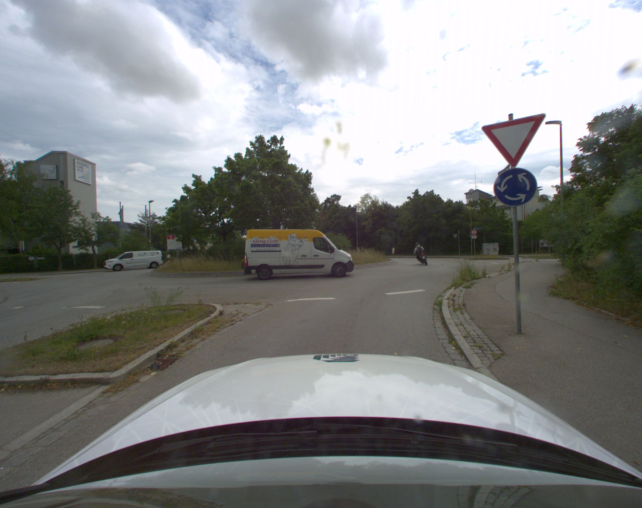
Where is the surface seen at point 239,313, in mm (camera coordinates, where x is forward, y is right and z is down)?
(6859, -1975, 1434)

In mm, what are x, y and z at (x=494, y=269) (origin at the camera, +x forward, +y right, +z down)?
(15131, 9813, 861)

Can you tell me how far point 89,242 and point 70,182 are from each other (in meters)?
20.3

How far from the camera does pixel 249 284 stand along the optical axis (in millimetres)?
12099

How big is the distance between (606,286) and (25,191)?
58715mm

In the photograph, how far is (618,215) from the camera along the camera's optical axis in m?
4.29

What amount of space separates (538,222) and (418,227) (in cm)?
3050

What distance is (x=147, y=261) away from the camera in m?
30.1

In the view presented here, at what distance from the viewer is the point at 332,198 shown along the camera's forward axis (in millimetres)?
62250

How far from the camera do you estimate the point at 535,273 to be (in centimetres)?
1159

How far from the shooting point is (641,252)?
3.87 metres

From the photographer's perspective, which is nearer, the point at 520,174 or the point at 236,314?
the point at 520,174

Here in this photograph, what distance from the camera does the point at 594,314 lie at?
4968mm

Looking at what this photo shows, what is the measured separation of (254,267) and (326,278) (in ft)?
11.7

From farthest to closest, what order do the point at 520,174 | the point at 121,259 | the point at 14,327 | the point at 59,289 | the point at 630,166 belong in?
the point at 121,259 → the point at 59,289 → the point at 630,166 → the point at 14,327 → the point at 520,174

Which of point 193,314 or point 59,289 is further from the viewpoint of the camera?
point 59,289

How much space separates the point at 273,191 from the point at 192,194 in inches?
323

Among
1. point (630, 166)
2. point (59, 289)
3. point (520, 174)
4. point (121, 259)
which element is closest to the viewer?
point (520, 174)

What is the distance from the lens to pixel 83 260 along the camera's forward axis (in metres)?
32.5

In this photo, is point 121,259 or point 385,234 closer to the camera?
point 121,259

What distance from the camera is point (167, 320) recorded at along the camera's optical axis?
5856 millimetres

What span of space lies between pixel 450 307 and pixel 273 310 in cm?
425

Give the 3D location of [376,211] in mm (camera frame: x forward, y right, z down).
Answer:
(45381, 9339, -7010)
